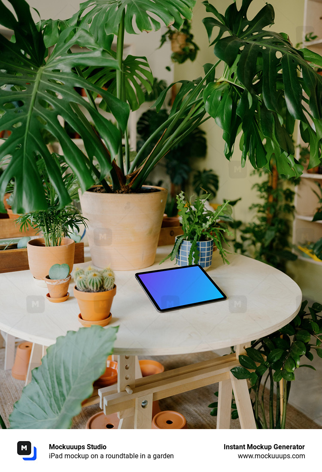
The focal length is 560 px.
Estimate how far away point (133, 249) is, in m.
1.518
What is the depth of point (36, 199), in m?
1.133
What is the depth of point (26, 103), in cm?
123.1
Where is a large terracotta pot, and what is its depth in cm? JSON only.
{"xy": [123, 227], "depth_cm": 148.9}
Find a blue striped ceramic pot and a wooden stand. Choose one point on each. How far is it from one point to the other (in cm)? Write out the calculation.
Blue striped ceramic pot: pixel (202, 251), depth ≈ 151.0 cm
Wooden stand: pixel (174, 384), depth ≈ 138.3 cm
Offset in the image plane ≈ 33.5 cm
Depth offset = 151.0 - 138.3 = 12.7 cm
Straight-line distance = sqrt(offset in the image plane^2 + depth offset^2) = sqrt(33.5^2 + 12.7^2) = 35.8 cm
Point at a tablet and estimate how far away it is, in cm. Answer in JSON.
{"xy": [180, 287], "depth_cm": 134.4}
